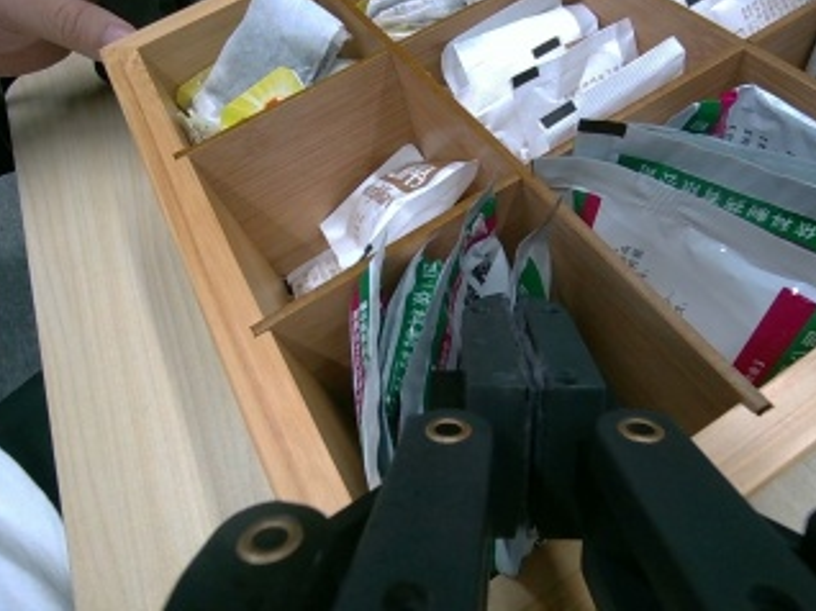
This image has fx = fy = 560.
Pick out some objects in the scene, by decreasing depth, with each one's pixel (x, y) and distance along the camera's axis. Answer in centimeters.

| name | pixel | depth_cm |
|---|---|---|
| clear plastic packet | [552, 106] | 16.2 |
| clear plastic packet | [409, 191] | 15.6 |
| clear plastic packet | [365, 309] | 11.6 |
| clear plastic packet | [406, 319] | 11.0 |

